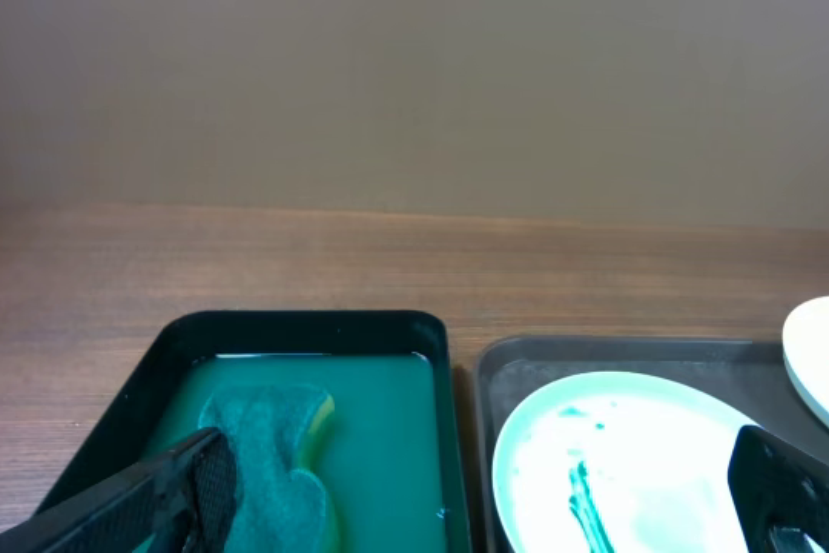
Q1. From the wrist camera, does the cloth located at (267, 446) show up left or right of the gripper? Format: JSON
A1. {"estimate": "left"}

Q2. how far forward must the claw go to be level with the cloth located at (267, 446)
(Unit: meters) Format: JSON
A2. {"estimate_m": 0.121}

